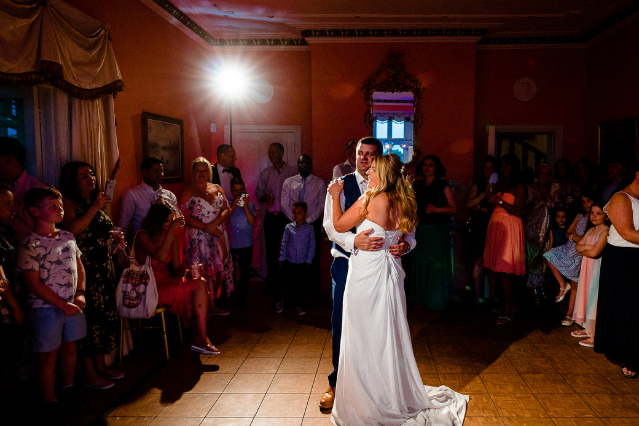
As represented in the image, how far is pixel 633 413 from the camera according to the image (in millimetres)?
2803

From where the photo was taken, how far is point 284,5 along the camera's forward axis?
5.12m

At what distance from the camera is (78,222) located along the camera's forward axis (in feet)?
10.0

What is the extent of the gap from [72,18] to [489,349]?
14.2 feet

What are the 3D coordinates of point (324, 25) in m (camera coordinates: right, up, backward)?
(0.06, 2.49, -5.75)

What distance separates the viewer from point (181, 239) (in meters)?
4.99

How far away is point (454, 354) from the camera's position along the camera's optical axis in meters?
3.77

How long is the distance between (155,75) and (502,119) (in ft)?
15.5

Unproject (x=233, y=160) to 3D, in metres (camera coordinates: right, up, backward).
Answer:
(-1.12, 0.69, -5.67)

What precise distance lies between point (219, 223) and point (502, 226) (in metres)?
3.05

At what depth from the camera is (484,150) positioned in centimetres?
632

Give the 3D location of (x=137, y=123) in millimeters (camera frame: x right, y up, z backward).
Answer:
(-1830, 894, -4346)

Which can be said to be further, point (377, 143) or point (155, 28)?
point (155, 28)

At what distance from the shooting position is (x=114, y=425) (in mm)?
2717

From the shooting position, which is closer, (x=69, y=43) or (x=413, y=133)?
(x=69, y=43)

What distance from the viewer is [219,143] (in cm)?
650

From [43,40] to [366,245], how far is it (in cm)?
246

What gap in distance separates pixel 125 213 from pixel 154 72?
168 centimetres

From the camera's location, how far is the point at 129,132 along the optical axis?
166 inches

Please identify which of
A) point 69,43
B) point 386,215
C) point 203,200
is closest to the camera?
point 386,215

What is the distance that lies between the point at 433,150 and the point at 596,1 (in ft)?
8.05

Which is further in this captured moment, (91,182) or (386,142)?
(386,142)

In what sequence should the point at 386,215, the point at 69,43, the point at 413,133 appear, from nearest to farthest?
the point at 386,215 → the point at 69,43 → the point at 413,133
